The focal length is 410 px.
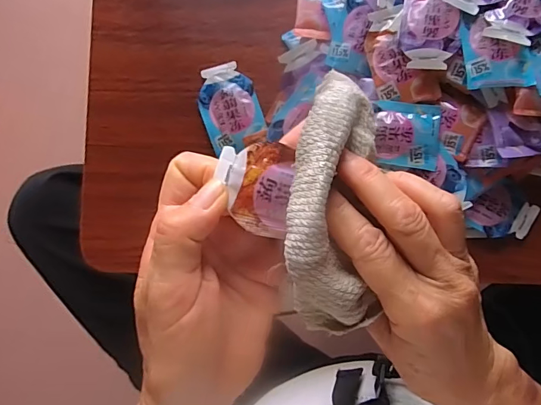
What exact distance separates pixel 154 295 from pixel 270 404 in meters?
0.254

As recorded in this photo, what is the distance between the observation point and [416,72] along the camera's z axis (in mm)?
291

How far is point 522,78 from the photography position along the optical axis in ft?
0.852

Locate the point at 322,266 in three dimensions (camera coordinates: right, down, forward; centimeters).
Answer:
(2.5, 3.0, 19.2)

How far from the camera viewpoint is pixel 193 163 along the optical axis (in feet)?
0.712

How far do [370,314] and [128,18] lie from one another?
1.033ft

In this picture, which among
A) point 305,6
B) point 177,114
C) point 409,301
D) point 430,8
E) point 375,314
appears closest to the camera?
point 409,301

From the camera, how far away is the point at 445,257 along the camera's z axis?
190mm

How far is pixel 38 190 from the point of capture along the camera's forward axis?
0.456 m

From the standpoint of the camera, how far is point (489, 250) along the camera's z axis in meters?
0.310

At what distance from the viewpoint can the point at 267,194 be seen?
0.210 metres

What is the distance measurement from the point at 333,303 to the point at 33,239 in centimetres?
37.6

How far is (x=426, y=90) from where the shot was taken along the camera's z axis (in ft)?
0.959

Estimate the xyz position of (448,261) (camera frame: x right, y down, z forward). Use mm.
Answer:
(87, 29, 191)

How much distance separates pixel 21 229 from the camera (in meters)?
0.464

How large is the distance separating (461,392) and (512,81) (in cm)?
20.5

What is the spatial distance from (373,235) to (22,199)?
394mm

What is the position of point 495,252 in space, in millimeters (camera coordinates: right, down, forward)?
(180, 41, 309)

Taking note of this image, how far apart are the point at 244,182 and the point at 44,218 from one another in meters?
0.334

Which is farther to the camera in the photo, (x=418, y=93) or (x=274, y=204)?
(x=418, y=93)

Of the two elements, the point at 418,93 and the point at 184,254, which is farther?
the point at 418,93

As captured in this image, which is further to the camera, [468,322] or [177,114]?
[177,114]

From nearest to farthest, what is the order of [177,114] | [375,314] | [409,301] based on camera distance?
[409,301], [375,314], [177,114]
